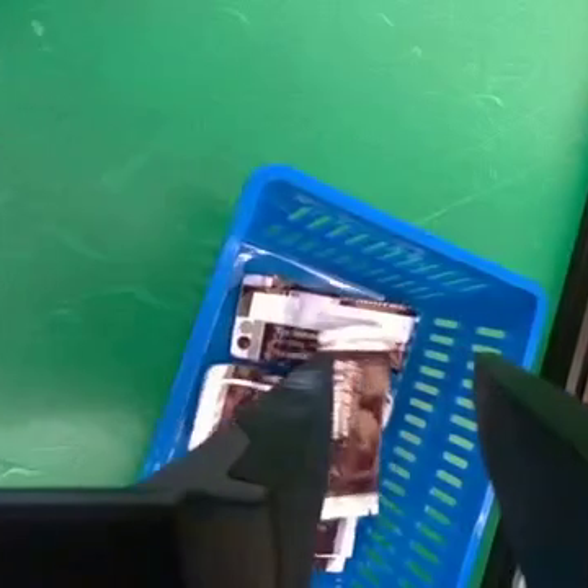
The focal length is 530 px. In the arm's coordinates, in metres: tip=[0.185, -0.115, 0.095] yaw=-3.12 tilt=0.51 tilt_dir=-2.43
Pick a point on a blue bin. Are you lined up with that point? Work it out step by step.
Blue bin: at (479, 304)
Going straight down, the gripper lands at: (293, 330)
Gap right in the image ≈ 0.068 m
Gap up in the image ≈ 0.010 m
Image right, in the arm's axes = (cos(yaw), sin(yaw)) = (cos(-3.12), sin(-3.12)) = (-1.000, -0.022)
Image up, in the arm's axes = (-sin(yaw), cos(yaw)) = (0.022, -1.000)
Move = gap right × image right + gap up × image up = 0.068 × (-1.000, -0.022) + 0.010 × (0.022, -1.000) = (-0.068, -0.011) m
Target = tip + move = (0.185, -0.115) + (-0.068, -0.011) = (0.117, -0.126) m
Length of the move = √((-0.068)² + (-0.011)²) = 0.069 m
Lined up (within 0.02 m)? 0.069 ≥ 0.02, so no
